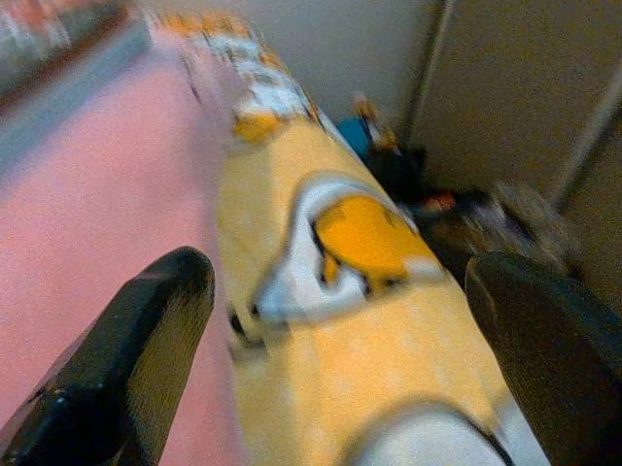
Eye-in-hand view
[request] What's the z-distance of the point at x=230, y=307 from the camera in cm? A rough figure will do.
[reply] 24
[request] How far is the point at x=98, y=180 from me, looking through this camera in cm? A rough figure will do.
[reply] 17
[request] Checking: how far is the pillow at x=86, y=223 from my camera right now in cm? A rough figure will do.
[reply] 15
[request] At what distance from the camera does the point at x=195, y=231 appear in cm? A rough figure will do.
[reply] 18
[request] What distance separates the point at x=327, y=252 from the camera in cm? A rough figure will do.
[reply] 30
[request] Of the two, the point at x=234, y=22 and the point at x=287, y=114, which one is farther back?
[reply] point at x=234, y=22
